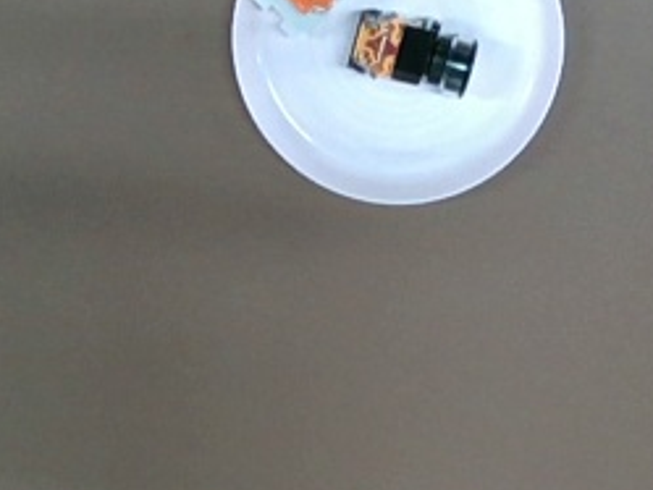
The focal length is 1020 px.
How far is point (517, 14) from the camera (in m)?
0.571
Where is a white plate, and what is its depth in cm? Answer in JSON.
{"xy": [389, 155], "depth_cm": 58.9}
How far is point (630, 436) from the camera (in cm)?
63.4
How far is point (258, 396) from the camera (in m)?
0.621
